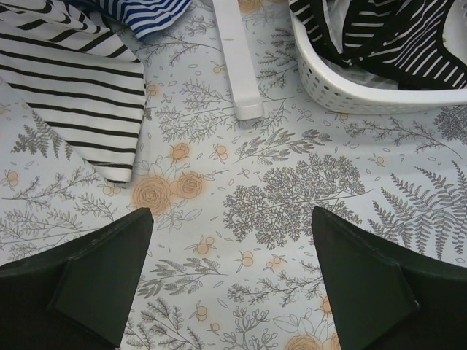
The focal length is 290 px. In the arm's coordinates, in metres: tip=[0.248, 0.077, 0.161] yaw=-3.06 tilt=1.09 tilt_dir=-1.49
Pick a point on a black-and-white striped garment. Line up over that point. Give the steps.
Black-and-white striped garment: at (67, 65)
Where the gripper would land: (234, 228)
Error right in the image ≈ -0.191 m
Error up in the image ≈ 0.183 m
Image right, in the arm's axes = (cos(yaw), sin(yaw)) = (cos(-3.06), sin(-3.06)) = (-0.997, -0.082)
Image up, in the arm's axes = (-sin(yaw), cos(yaw)) = (0.082, -0.997)
Move = error right * image right + error up * image up = -0.191 * (-0.997, -0.082) + 0.183 * (0.082, -0.997) = (0.205, -0.167) m
Target = tip + move = (0.248, 0.077) + (0.205, -0.167) = (0.453, -0.090) m
Length of the move = sqrt(0.205^2 + (-0.167)^2) = 0.264 m
Lined up to begin with (within 0.02 m)? 0.264 >= 0.02, so no
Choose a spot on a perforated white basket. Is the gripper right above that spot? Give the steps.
Perforated white basket: at (349, 94)
Where the gripper would land: (234, 228)
Error right in the image ≈ 0.096 m
Error up in the image ≈ 0.106 m
Image right, in the arm's axes = (cos(yaw), sin(yaw)) = (cos(-3.06), sin(-3.06)) = (-0.997, -0.082)
Image up, in the arm's axes = (-sin(yaw), cos(yaw)) = (0.082, -0.997)
Move = error right * image right + error up * image up = 0.096 * (-0.997, -0.082) + 0.106 * (0.082, -0.997) = (-0.087, -0.114) m
Target = tip + move = (0.248, 0.077) + (-0.087, -0.114) = (0.161, -0.037) m
Length of the move = sqrt((-0.087)^2 + (-0.114)^2) = 0.143 m
Lined up (within 0.02 m)? 0.143 >= 0.02, so no
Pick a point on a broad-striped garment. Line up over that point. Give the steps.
Broad-striped garment: at (147, 16)
Where the gripper would land: (234, 228)
Error right in the image ≈ -0.099 m
Error up in the image ≈ 0.237 m
Image right, in the arm's axes = (cos(yaw), sin(yaw)) = (cos(-3.06), sin(-3.06)) = (-0.997, -0.082)
Image up, in the arm's axes = (-sin(yaw), cos(yaw)) = (0.082, -0.997)
Move = error right * image right + error up * image up = -0.099 * (-0.997, -0.082) + 0.237 * (0.082, -0.997) = (0.118, -0.228) m
Target = tip + move = (0.248, 0.077) + (0.118, -0.228) = (0.366, -0.151) m
Length of the move = sqrt(0.118^2 + (-0.228)^2) = 0.257 m
Lined up to begin with (within 0.02 m)? 0.257 >= 0.02, so no
